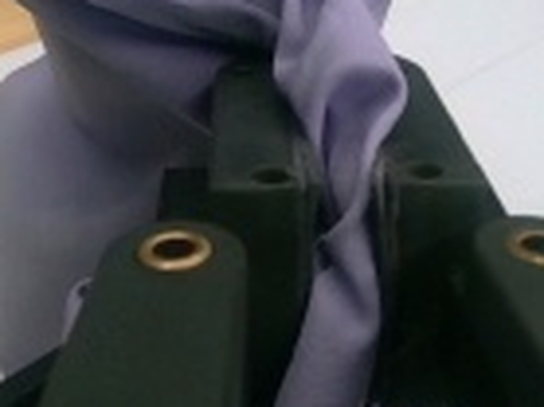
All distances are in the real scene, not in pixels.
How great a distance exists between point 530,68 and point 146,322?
0.539 metres

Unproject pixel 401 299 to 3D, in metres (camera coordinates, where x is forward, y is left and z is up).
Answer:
(0.087, -0.013, -0.010)

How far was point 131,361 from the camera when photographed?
0.064 m

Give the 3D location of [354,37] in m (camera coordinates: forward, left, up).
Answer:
(0.101, -0.010, 0.020)

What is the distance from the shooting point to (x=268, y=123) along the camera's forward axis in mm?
97

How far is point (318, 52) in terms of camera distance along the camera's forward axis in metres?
0.100

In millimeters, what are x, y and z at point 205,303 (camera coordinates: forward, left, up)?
(71, 6, -8)

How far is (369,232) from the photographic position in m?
0.091

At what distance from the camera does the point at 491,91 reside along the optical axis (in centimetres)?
54.3

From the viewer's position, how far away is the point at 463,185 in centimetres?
8.9

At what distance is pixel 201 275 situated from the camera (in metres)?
0.074

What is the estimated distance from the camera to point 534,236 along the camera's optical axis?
8.0cm

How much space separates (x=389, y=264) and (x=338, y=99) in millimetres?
22

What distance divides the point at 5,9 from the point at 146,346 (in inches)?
19.16

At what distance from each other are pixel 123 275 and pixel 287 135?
0.029m

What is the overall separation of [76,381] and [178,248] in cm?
2.0

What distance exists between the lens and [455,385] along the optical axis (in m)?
0.084
